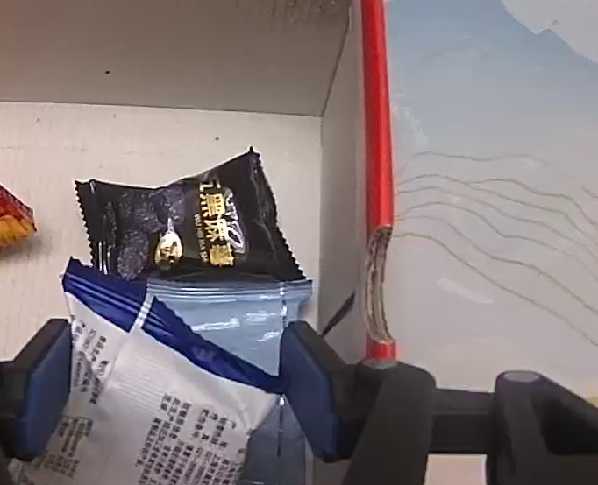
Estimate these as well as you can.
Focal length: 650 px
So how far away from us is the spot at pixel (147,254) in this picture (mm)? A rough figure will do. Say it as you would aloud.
Two hundred thirty-four millimetres.
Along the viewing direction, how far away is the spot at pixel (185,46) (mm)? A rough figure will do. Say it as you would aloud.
Two hundred forty-one millimetres.
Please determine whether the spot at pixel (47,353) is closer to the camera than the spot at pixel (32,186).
Yes.
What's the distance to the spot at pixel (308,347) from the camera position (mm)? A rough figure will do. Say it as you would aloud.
One hundred twenty-three millimetres.
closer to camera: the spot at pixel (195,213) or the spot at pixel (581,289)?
The spot at pixel (195,213).
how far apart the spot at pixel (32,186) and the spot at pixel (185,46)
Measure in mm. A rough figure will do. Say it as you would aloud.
Ninety-one millimetres.
